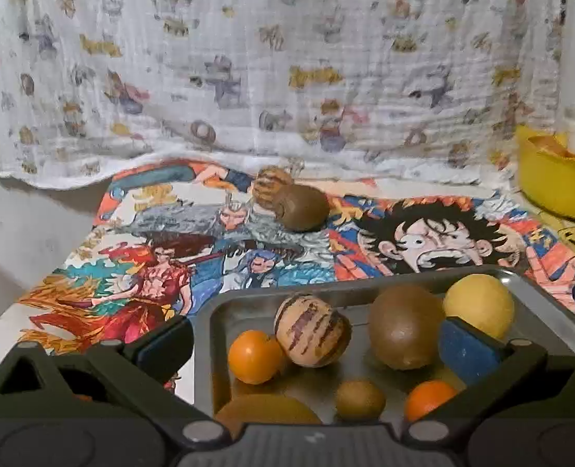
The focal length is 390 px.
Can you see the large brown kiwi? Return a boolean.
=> true
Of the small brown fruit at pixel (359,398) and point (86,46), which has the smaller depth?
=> the small brown fruit at pixel (359,398)
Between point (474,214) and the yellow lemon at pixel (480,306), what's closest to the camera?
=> the yellow lemon at pixel (480,306)
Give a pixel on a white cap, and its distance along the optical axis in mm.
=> I'd need a view that shows the white cap, and this one doesn't.
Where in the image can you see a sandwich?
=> I'd need a view that shows the sandwich, and this one doesn't.
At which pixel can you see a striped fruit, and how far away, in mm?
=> (313,332), 232 mm
